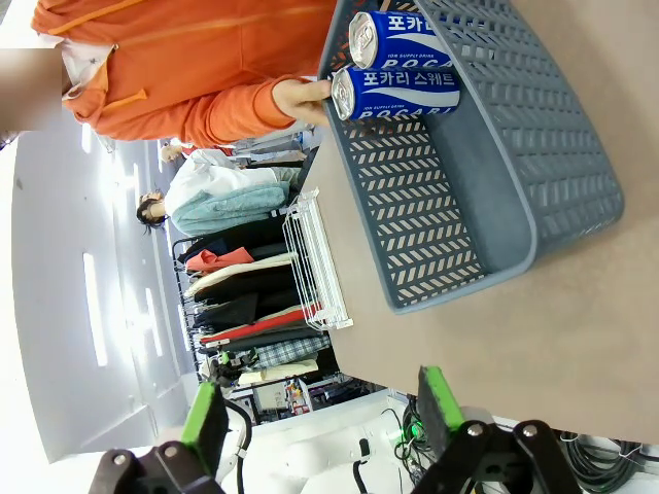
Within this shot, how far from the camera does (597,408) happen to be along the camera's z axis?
26.4cm

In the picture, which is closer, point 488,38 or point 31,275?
point 488,38

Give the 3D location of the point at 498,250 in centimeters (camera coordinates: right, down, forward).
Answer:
(18.7, -0.4, 38.5)

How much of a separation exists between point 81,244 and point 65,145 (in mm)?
983

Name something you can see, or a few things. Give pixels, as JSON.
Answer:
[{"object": "dark grey mesh basket", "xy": [516, 185]}]

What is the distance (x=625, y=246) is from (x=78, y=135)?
4.189 m

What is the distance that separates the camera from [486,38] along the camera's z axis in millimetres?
225

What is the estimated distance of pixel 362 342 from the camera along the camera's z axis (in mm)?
1001

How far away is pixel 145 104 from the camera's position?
1.815ft

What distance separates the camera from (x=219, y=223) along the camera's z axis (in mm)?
2008

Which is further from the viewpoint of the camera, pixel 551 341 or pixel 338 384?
pixel 338 384

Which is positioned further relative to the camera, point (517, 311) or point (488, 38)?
point (517, 311)

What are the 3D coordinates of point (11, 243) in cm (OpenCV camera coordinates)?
(-229.2, -7.9, 197.7)

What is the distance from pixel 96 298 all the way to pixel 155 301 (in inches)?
57.60

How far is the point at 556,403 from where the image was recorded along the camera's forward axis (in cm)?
32.2

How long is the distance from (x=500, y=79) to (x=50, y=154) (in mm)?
3617

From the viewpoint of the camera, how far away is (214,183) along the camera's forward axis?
1.843 m

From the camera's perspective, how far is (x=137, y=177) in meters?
4.467
